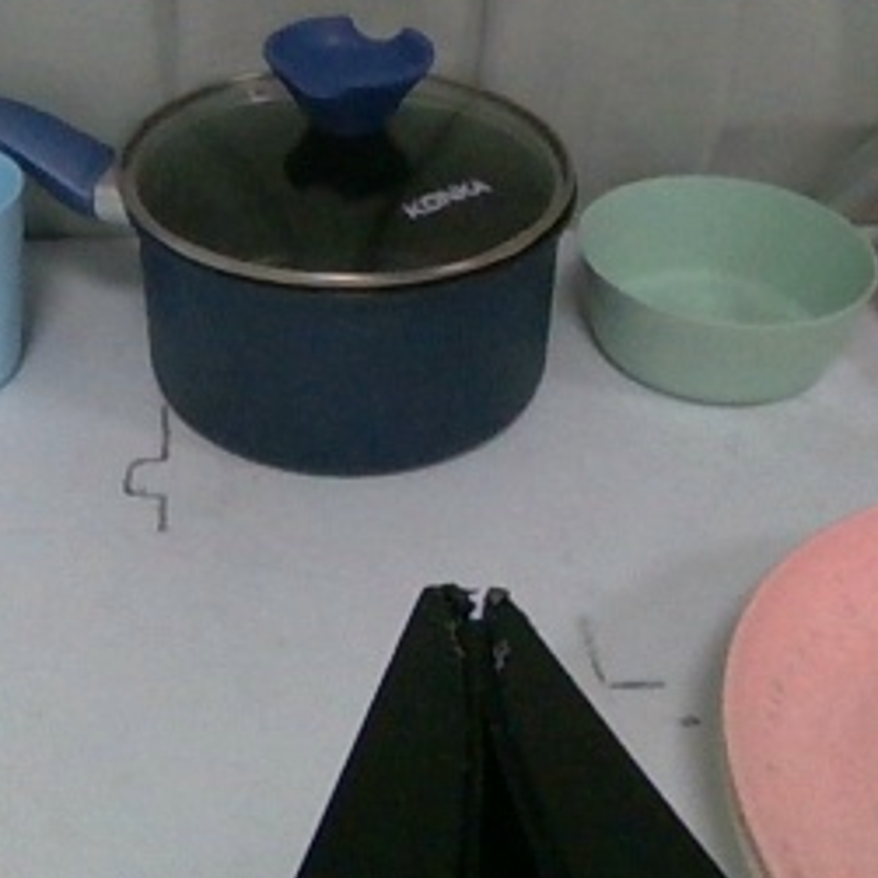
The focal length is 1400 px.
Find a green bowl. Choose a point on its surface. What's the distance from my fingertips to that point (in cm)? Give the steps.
Where the fingertips would meet: pixel (432, 597), depth ≈ 10.2 cm
Green bowl: pixel (725, 285), depth ≈ 60.8 cm
Ahead = object depth - fingertip depth = 60.8 - 10.2 = 50.6 cm
Right of the fingertips ≈ 17.2 cm
Down from the fingertips ≈ -2.9 cm
Distance = √(ahead² + right² + down²) = √(50.6² + 17.2² + (-2.9)²) = 53.5 cm
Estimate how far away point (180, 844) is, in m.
0.381
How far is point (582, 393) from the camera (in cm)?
55.4
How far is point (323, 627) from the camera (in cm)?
45.0
